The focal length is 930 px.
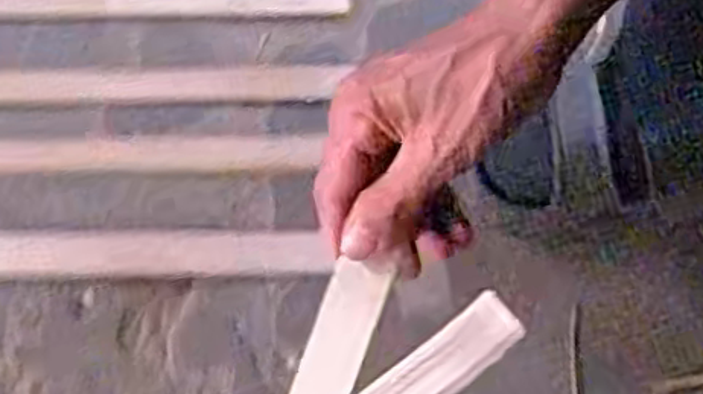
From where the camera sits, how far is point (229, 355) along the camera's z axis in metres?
0.527

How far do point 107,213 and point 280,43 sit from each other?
151mm

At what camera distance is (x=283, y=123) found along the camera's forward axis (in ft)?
1.834

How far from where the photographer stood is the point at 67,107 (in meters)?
0.552

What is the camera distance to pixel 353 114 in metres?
0.393

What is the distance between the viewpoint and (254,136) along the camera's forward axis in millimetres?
556

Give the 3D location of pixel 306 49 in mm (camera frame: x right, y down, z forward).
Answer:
(-28, -93, 577)

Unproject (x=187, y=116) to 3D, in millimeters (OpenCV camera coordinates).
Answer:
(-100, -49, 559)

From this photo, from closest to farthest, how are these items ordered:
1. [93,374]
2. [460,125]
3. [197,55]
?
[460,125]
[93,374]
[197,55]

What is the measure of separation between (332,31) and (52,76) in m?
0.177

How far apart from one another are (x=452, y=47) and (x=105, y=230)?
0.251 m

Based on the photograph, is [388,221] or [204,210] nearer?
[388,221]

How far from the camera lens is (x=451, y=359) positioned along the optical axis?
403 millimetres

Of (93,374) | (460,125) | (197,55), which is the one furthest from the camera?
(197,55)

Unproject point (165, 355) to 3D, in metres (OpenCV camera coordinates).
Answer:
(-0.105, 0.088, 0.523)

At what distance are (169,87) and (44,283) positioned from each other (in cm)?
13.8

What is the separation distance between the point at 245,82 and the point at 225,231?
0.312 ft

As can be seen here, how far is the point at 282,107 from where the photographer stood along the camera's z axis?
1.846 feet

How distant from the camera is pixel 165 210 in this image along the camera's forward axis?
1.772 ft

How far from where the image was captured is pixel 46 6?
56.9 centimetres

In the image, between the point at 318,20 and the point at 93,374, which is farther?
the point at 318,20

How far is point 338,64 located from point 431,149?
7.77 inches

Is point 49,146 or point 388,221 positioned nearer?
point 388,221
